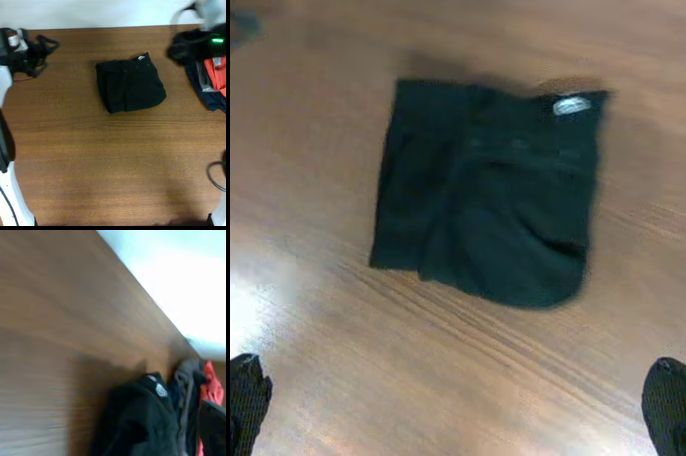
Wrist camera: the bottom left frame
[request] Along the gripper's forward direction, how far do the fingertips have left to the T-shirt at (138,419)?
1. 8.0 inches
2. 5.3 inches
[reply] 2
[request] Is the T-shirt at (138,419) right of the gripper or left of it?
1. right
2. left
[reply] 1
